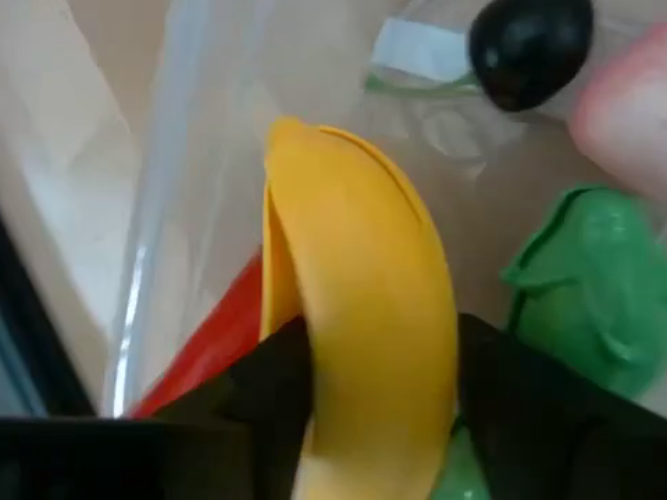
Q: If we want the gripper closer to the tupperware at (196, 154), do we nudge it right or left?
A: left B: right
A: A: left
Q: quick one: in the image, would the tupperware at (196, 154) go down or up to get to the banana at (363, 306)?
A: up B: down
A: B: down
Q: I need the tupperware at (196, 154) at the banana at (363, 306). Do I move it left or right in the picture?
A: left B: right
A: B: right
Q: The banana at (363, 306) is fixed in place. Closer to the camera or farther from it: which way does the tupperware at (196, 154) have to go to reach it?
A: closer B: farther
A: A: closer
